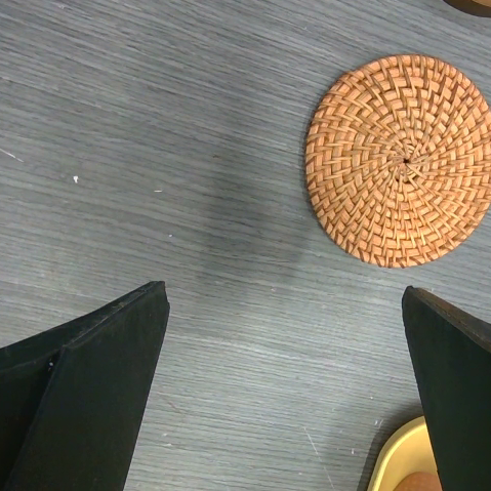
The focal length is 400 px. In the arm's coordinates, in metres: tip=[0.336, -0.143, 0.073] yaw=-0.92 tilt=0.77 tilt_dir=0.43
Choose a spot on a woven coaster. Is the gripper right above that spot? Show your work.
Woven coaster: pixel (403, 139)
Going straight down, the gripper lands at: (261, 264)
Gap right in the picture ≈ 0.070 m
Gap up in the picture ≈ 0.064 m
Picture right, in the arm's axes = (cos(yaw), sin(yaw)) = (cos(-0.92), sin(-0.92)) = (0.606, -0.796)
Picture up, in the arm's axes = (-sin(yaw), cos(yaw)) = (0.796, 0.606)
Move = gap right × picture right + gap up × picture up = 0.070 × (0.606, -0.796) + 0.064 × (0.796, 0.606) = (0.093, -0.017) m
Goal = tip + move = (0.336, -0.143) + (0.093, -0.017) = (0.429, -0.160) m
Distance to move = √(0.093² + (-0.017)²) = 0.095 m
Lined up (within 0.02 m)? 0.095 ≥ 0.02, so no
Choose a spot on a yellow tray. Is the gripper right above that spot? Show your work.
Yellow tray: pixel (407, 454)
Going straight down, the gripper lands at: (261, 264)
Gap right in the picture ≈ 0.084 m
Gap up in the picture ≈ -0.112 m
Picture right, in the arm's axes = (cos(yaw), sin(yaw)) = (cos(-0.92), sin(-0.92)) = (0.606, -0.796)
Picture up, in the arm's axes = (-sin(yaw), cos(yaw)) = (0.796, 0.606)
Move = gap right × picture right + gap up × picture up = 0.084 × (0.606, -0.796) + (-0.112) × (0.796, 0.606) = (-0.038, -0.135) m
Goal = tip + move = (0.336, -0.143) + (-0.038, -0.135) = (0.298, -0.278) m
Distance to move = √((-0.038)² + (-0.135)²) = 0.140 m
Lined up (within 0.02 m)? 0.140 ≥ 0.02, so no
